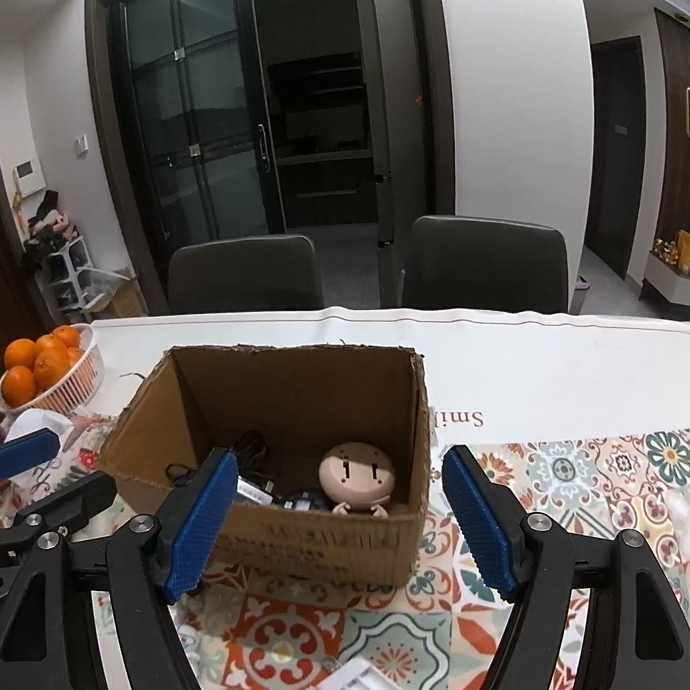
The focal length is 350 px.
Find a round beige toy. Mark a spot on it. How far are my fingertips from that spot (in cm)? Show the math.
Where the fingertips would meet: pixel (341, 456), depth ≈ 12.9 cm
Round beige toy: pixel (356, 472), depth ≈ 30.2 cm
Forward = object depth − fingertip depth = 30.2 − 12.9 = 17.3 cm
Right of the fingertips ≈ 1.5 cm
Down from the fingertips ≈ 6.4 cm
Distance = √(forward² + right² + down²) = √(17.3² + 1.5² + 6.4²) = 18.5 cm
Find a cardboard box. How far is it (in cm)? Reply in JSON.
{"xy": [312, 398], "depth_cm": 32.1}
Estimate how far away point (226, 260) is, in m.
0.705
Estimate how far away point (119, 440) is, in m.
0.235
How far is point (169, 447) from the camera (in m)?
0.303
